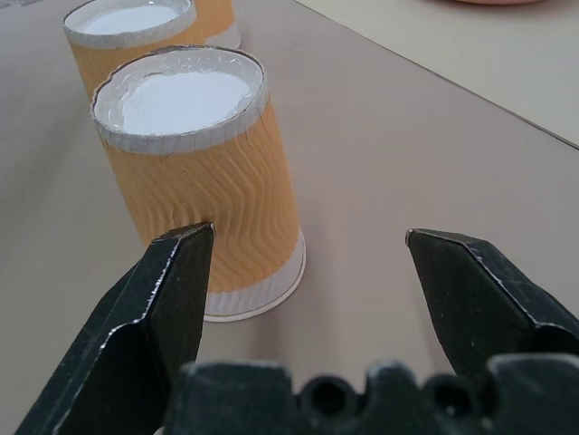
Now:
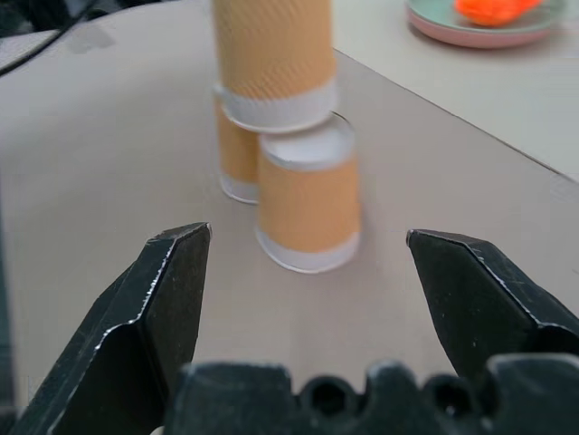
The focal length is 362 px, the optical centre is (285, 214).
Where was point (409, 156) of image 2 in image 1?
[392, 135]
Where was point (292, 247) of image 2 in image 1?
hidden
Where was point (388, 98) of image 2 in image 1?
[369, 63]
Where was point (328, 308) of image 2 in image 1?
hidden
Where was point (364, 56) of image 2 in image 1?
[343, 15]
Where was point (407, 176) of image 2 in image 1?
[387, 163]
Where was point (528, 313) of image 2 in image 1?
on the gripper
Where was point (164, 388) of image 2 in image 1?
on the gripper
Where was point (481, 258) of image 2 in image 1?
on the gripper
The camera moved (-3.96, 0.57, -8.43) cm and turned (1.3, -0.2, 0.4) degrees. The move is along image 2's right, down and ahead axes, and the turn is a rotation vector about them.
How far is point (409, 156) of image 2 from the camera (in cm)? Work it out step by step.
Match in image 1: (392, 135)
Lens distortion: small
With the camera's turn undone = (392, 135) rotated by (-1.3, 0.2, -0.4) degrees = (392, 143)
Parallax in x = 392 − 409 = -17 px
Pixels from centre = 392 − 285 = 107 px
Depth = (focal length × move right − pixels from centre × move ahead) ÷ parallax = (362 × (-3.96) − 107 × (-8.43)) ÷ (-17) = (-1433.52 − (-902.01)) ÷ (-17) = -531.51 ÷ (-17) = 31.3 cm
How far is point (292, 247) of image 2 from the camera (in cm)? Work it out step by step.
Match in image 1: hidden, so can't triangulate
Estimated depth ≈ 22.4 cm
